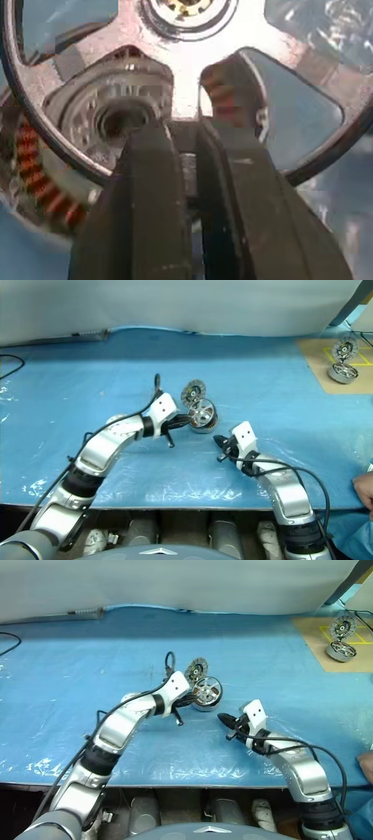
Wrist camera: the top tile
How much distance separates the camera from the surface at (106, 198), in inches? approximately 3.0 inches
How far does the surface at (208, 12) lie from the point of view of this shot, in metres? approximately 0.103 metres
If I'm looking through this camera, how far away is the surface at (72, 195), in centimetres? approximately 16.4 centimetres
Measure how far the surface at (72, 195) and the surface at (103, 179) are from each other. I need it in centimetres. approximately 5.7 centimetres
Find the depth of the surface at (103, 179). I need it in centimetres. approximately 11.1 centimetres
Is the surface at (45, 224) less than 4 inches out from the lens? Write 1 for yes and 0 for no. 0
